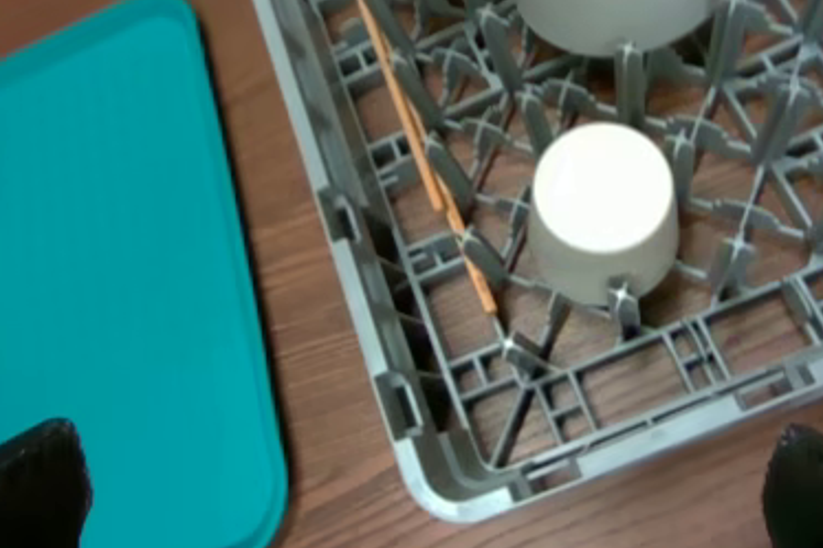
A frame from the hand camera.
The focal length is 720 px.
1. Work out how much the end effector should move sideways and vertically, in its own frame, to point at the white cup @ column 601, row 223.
right 7 cm, down 6 cm
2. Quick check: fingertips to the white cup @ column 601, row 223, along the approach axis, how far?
~19 cm
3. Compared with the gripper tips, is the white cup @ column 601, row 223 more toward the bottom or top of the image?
top
